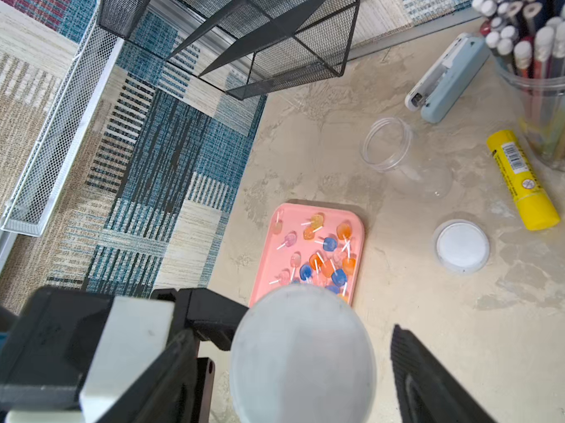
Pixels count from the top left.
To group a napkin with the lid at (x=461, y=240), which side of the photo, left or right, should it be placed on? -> right
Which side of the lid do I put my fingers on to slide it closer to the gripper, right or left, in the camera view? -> right
